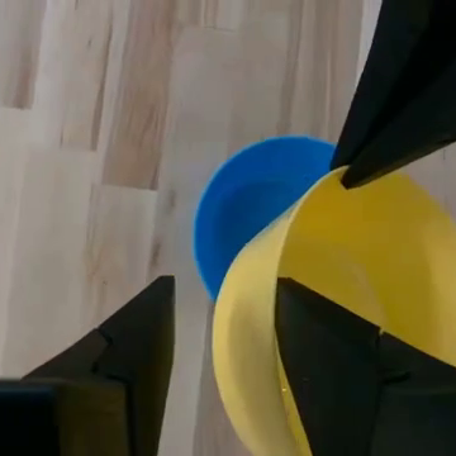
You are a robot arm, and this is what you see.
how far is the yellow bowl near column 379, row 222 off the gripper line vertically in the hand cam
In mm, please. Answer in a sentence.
The gripper's vertical error to the yellow bowl near column 379, row 222, expressed in its own frame, is 2 mm up.
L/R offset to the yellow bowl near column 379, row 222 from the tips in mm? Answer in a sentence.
The left/right gap between the gripper fingers and the yellow bowl near column 379, row 222 measures 68 mm right.
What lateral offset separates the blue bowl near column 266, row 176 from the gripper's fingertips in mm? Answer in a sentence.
The lateral offset of the blue bowl near column 266, row 176 from the gripper fingertips is 42 mm right.
